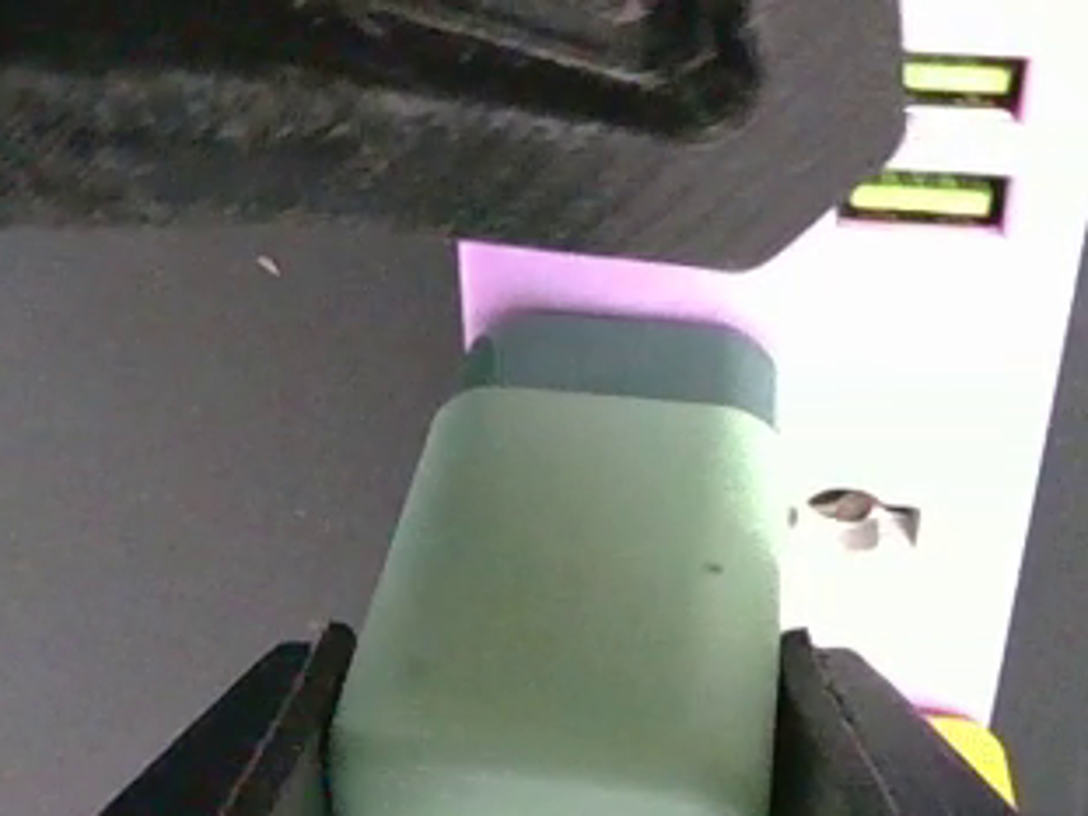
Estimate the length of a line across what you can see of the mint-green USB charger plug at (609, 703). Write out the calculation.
True span ≈ 2.5 cm
Edges: (347, 689), (770, 713)
Span in pixels = √((770 − 347)² + (713 − 689)²) = 424 px
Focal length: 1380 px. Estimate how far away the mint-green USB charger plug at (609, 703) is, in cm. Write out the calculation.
Distance from the camera = focal length × true span / span in pixels = 1380 × 2.5 / 424 = 8.1 cm
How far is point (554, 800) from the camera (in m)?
0.076
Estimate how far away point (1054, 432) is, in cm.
14.7
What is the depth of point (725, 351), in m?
0.105
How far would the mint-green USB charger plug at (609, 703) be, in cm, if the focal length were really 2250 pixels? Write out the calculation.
Distance from the camera = focal length × true span / span in pixels = 2250 × 2.5 / 424 = 13.3 cm
